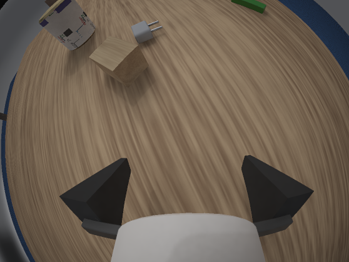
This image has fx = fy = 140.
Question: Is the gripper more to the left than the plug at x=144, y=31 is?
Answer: No.

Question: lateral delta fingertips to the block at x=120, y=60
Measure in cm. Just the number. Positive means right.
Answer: -6.6

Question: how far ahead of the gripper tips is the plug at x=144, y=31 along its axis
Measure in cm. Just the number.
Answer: 12.2

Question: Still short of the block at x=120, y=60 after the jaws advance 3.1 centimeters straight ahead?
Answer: Yes.

